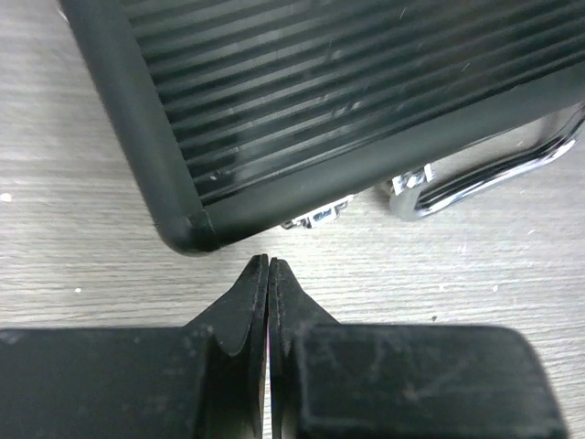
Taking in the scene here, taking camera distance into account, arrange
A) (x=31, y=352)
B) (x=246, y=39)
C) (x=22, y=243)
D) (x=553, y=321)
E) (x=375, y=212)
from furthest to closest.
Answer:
(x=553, y=321)
(x=375, y=212)
(x=22, y=243)
(x=246, y=39)
(x=31, y=352)

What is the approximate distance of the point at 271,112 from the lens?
107 millimetres

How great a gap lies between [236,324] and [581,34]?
0.144 metres

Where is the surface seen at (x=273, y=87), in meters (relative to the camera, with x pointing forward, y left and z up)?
(0.106, 0.005, 0.036)

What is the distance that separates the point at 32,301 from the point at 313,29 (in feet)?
0.482

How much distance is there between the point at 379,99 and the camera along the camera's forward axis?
11.6 cm

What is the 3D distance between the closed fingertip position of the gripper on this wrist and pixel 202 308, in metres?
0.045

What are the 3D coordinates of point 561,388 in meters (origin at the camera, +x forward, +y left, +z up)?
(0.247, -0.164, -0.103)

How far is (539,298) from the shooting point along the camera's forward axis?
0.758 feet

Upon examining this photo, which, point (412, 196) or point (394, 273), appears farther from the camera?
point (394, 273)

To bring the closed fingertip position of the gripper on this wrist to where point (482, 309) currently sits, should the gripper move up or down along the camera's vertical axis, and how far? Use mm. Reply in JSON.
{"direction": "down", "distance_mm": 31}

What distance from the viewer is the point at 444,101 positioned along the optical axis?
0.122 metres

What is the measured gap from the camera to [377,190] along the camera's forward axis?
191 mm

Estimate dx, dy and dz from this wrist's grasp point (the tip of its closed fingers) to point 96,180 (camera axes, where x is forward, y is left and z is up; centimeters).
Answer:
(0.5, 6.8, 3.4)

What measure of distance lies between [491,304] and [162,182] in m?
0.195

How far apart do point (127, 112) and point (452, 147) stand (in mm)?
96

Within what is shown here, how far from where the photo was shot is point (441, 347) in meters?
0.034

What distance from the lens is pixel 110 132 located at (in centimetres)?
15.3

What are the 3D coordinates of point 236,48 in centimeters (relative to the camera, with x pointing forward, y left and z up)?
(10.2, 1.5, 4.5)

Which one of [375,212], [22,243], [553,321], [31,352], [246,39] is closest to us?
[31,352]

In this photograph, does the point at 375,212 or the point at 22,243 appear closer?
the point at 22,243

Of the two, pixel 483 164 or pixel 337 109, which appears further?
pixel 483 164

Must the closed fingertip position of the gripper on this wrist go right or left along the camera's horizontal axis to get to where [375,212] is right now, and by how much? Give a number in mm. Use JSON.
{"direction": "right", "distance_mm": 50}

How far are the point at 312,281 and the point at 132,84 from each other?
122 mm

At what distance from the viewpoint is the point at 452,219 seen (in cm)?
20.6

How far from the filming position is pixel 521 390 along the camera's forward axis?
0.105 feet
